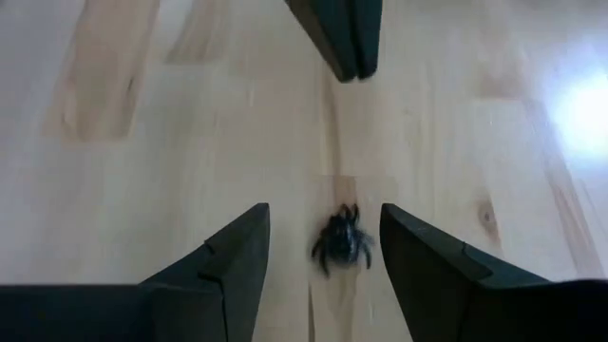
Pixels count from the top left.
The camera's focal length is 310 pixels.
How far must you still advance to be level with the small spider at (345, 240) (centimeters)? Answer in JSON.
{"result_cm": 1.8}
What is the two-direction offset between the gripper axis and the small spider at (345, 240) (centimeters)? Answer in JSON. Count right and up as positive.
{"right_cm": 0.9, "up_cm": -2.0}
